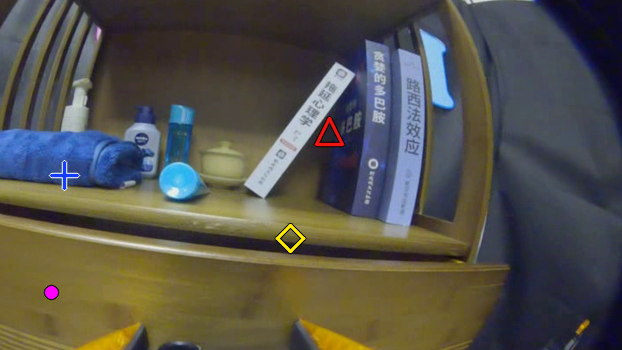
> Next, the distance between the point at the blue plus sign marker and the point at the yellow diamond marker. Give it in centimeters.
21
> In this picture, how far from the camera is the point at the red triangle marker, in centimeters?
57
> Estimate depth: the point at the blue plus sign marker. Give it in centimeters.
19
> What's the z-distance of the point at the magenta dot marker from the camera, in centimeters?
9
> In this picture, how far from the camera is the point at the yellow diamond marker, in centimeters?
20
